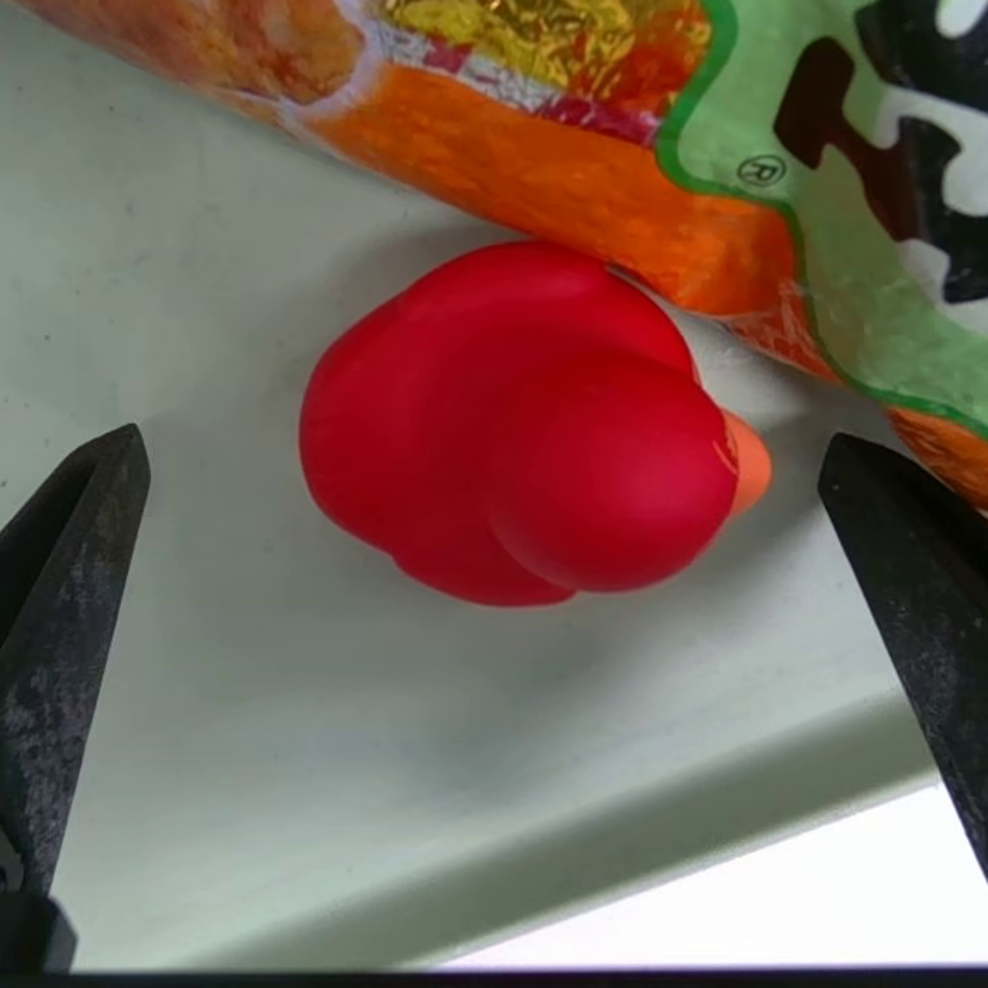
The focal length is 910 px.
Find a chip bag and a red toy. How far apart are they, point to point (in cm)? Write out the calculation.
Chip bag: at (919, 200), depth: about 7.0 cm
Red toy: at (520, 424), depth: about 9.6 cm
Difference across the image: about 3.2 cm
Depth difference = 9.6 - 7.0 = 2.6 cm
Total distance = sqrt(difference across the image^2 + depth difference^2) = sqrt(3.2^2 + 2.6^2) = 4.1 cm
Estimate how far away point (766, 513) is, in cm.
13.2
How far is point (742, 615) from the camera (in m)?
0.137
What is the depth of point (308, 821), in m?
0.150
